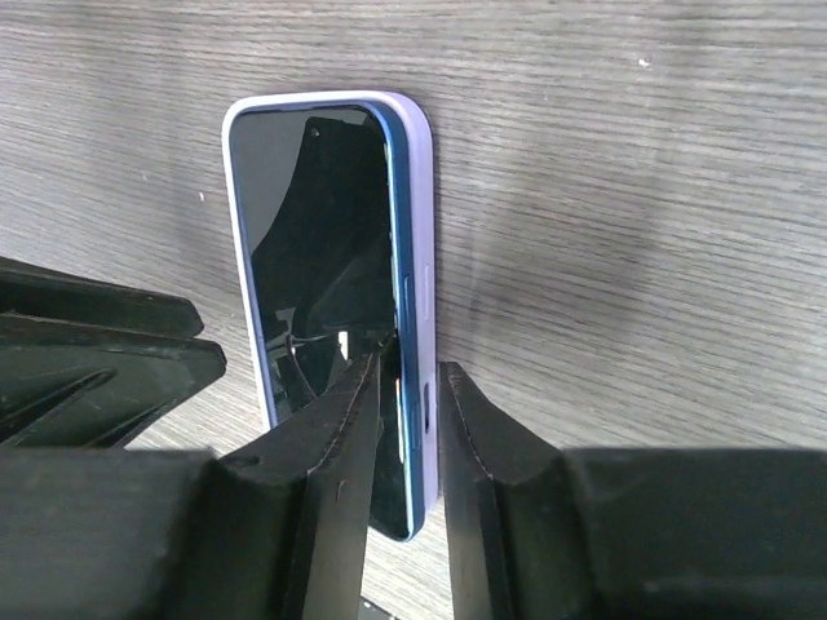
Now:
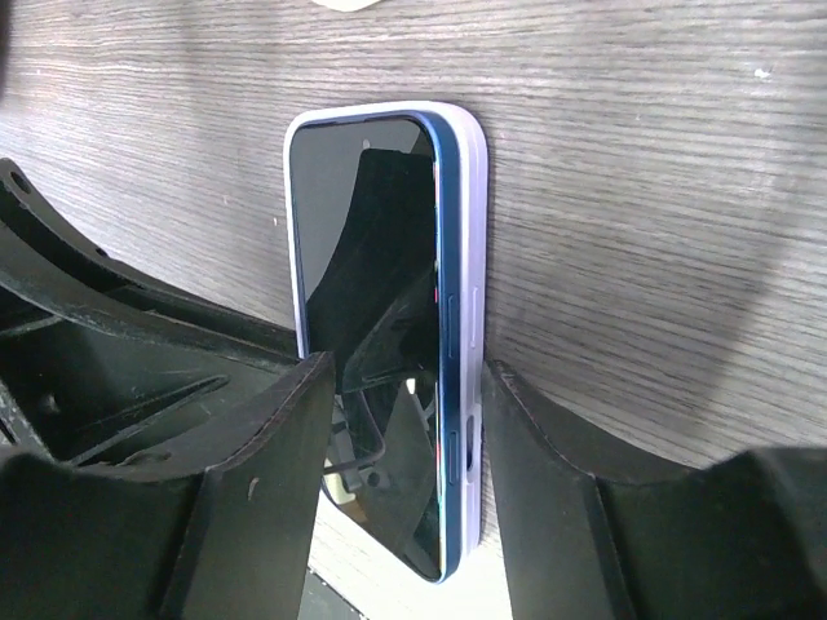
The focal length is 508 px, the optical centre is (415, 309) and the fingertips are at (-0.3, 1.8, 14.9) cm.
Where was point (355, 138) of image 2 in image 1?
[299, 119]
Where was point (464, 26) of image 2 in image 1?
[386, 7]
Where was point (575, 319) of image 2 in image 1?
[499, 278]
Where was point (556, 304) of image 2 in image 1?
[481, 265]
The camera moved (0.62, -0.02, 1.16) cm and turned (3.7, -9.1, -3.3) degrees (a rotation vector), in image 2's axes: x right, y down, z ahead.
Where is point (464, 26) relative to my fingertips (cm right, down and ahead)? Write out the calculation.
Same point in image 1: (386, 7)
Lens distortion: small
Without the rotation = (386, 7) rotated by (-3.7, 9.1, 3.3) degrees = (483, 49)
Disparity in y = 49 − 26 = 23 px
Pixels from centre = 49 − 309 = -260 px
Depth = (focal length × move down − pixels from centre × move ahead) ÷ disparity = (508 × (-0.02) − (-260) × 1.16) ÷ 23 = (-10.16 − (-301.6)) ÷ 23 = 291.44 ÷ 23 = 12.7 cm
Right of the camera = (x − centre x) × depth ÷ focal length = (464 − 415) × 12.7 ÷ 508 = 1.2 cm
Down from the camera = (y − centre y) × depth ÷ focal length = (26 − 309) × 12.7 ÷ 508 = -7.1 cm
Offset = (right, down, depth) − fingertips = (1.2, -7.1, 12.7) − (-0.3, 1.8, 14.9) = (1.5, -8.9, -2.2) cm
Between the fingers? no
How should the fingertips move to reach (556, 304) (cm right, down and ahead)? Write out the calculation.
Same point in image 1: (481, 265)
Lens distortion: small
Without the rotation = (481, 265) rotated by (-3.7, 9.1, 3.3) degrees = (567, 303)
Disparity in x = 567 − 556 = 11 px
Pixels from centre = 567 − 415 = 152 px
Depth = (focal length × move right − pixels from centre × move ahead) ÷ disparity = (508 × 0.62 − 152 × 1.16) ÷ 11 = (314.96 − 176.32) ÷ 11 = 138.64 ÷ 11 = 12.6 cm
Right of the camera = (x − centre x) × depth ÷ focal length = (556 − 415) × 12.6 ÷ 508 = 3.5 cm
Down from the camera = (y − centre y) × depth ÷ focal length = (304 − 309) × 12.6 ÷ 508 = -0.1 cm
Offset = (right, down, depth) − fingertips = (3.5, -0.1, 12.6) − (-0.3, 1.8, 14.9) = (3.8, -1.9, -2.3) cm
Between the fingers? no
